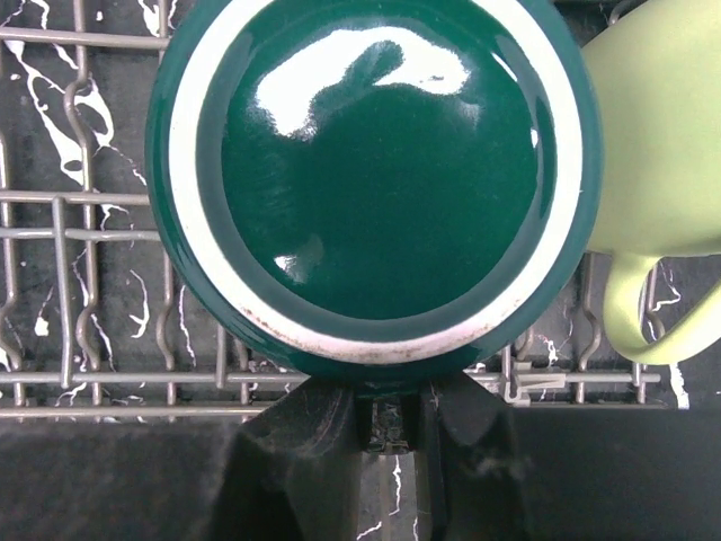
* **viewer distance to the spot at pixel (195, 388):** 21 centimeters
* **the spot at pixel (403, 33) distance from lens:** 10 centimeters
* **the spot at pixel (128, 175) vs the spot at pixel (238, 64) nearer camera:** the spot at pixel (238, 64)
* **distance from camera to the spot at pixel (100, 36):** 19 centimeters
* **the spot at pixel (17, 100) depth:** 19 centimeters
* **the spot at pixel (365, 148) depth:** 10 centimeters
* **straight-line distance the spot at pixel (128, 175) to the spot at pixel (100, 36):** 5 centimeters
